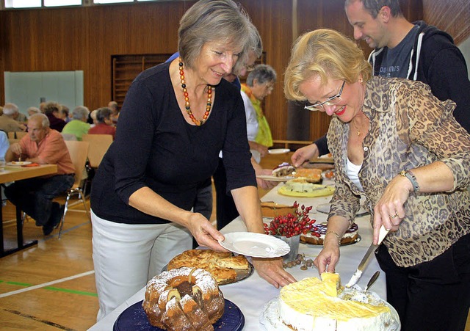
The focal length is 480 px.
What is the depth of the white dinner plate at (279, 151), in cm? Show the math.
Endpoints: (268, 151), (290, 150)
True span ≈ 17.4 cm
Span in the image = √((290 - 268)² + (151 - 150)²) = 22 px
Distance from the camera = focal length × true span / span in the image = 480 × 17.4 / 22 = 379.6 cm
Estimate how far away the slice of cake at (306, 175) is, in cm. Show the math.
Endpoints: (294, 175), (322, 176)
True span ≈ 18.5 cm
Span in the image = √((322 - 294)² + (176 - 175)²) = 28 px
Distance from the camera = focal length × true span / span in the image = 480 × 18.5 / 28 = 317.1 cm
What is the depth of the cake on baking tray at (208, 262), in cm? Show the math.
Endpoints: (174, 257), (250, 275)
True span ≈ 23.2 cm
Span in the image = √((250 - 174)² + (275 - 257)²) = 78 px
Distance from the camera = focal length × true span / span in the image = 480 × 23.2 / 78 = 142.8 cm
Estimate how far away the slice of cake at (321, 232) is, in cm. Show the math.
Endpoints: (300, 236), (360, 236)
True span ≈ 22.1 cm
Span in the image = 360 - 300 = 60 px
Distance from the camera = focal length × true span / span in the image = 480 × 22.1 / 60 = 176.8 cm
